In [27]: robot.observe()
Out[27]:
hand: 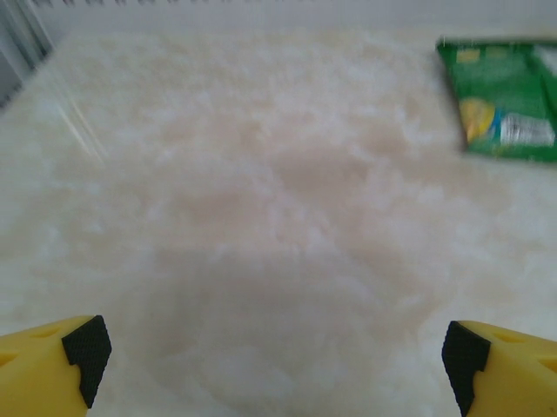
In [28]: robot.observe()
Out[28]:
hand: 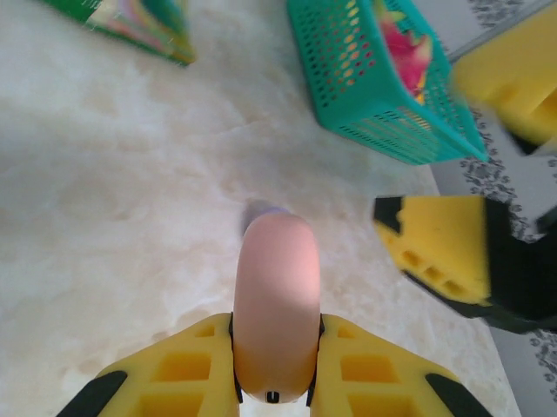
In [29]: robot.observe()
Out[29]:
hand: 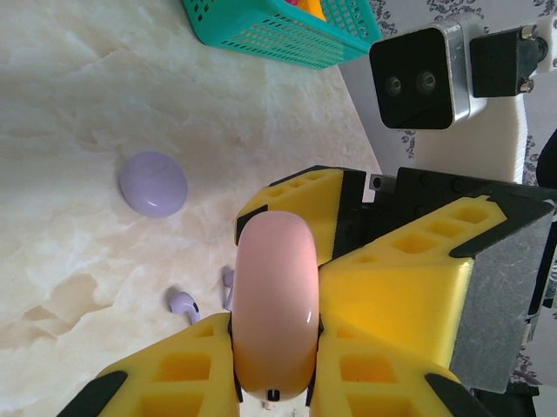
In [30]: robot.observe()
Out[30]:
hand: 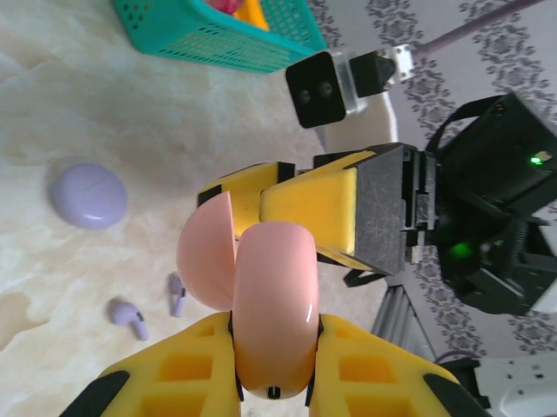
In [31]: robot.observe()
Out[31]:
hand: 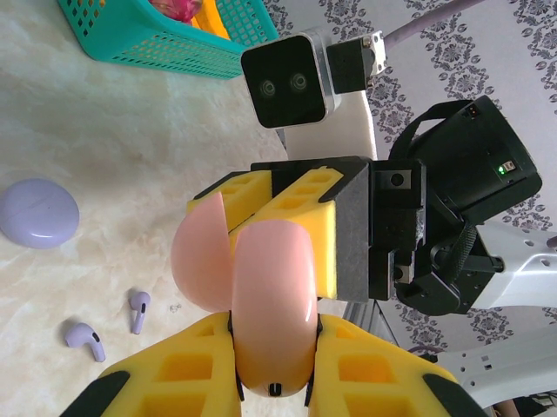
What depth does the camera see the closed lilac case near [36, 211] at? 0.221m
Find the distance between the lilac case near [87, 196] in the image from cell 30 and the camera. 0.234m
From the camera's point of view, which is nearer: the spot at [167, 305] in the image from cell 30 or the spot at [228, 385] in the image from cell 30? The spot at [228, 385] in the image from cell 30
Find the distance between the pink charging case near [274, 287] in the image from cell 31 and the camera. 0.074m
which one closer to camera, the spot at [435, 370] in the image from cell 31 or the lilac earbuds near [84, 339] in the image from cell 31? The spot at [435, 370] in the image from cell 31
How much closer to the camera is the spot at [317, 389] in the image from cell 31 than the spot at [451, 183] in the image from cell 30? 0.166m
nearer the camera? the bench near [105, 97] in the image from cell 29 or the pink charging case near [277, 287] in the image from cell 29 The pink charging case
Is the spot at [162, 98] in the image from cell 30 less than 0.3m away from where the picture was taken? Nope
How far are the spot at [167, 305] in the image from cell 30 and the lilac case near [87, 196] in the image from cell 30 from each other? 0.106m
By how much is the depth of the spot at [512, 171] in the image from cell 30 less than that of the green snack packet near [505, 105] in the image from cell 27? 0.056m
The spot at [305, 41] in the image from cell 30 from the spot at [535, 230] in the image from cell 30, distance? 0.444m
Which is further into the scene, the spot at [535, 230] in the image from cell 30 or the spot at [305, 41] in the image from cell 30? The spot at [305, 41] in the image from cell 30
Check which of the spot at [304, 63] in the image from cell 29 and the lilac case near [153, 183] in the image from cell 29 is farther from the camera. The spot at [304, 63] in the image from cell 29
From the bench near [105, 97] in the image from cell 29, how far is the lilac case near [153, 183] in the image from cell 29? 0.079m
